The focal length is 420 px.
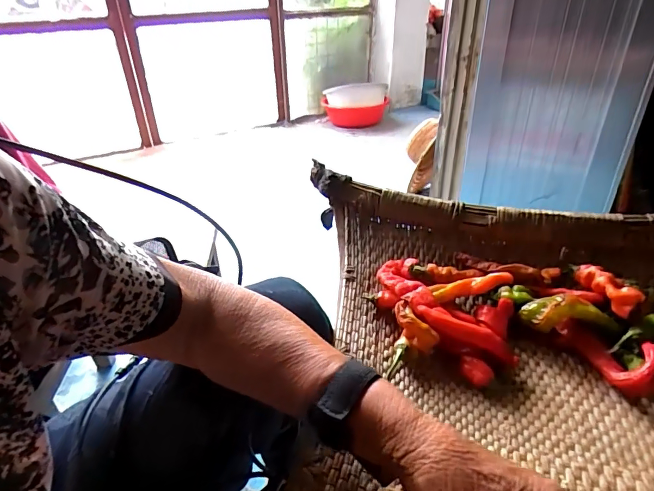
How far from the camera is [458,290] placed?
1.602 feet

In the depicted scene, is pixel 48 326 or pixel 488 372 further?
pixel 488 372

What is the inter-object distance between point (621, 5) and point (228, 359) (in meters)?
0.992

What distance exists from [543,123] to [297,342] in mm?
1215

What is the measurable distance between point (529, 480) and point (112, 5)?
2.606 m

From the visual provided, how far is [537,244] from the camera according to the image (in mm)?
536

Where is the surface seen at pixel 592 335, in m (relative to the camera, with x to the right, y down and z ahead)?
(0.291, 0.098, 0.465)

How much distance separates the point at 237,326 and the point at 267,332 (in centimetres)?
2.4

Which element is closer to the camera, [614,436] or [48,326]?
[48,326]

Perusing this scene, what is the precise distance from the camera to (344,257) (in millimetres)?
551

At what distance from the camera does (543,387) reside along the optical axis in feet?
1.413

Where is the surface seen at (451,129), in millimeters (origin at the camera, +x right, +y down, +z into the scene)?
(382, -353, 1298)

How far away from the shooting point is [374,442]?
261mm

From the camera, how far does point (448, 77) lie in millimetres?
1134

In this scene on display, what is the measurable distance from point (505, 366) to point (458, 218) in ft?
0.656

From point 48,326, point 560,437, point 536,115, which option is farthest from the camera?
point 536,115

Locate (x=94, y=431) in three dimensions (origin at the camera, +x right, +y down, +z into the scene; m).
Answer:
(-0.195, 0.156, 0.356)

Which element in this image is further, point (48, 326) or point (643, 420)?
point (643, 420)

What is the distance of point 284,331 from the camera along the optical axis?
0.313 m

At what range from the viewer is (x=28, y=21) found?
2182 millimetres

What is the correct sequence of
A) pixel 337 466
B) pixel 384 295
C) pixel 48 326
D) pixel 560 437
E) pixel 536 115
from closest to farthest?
pixel 48 326 → pixel 337 466 → pixel 560 437 → pixel 384 295 → pixel 536 115

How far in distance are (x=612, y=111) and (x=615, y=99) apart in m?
0.036

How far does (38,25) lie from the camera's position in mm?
2175
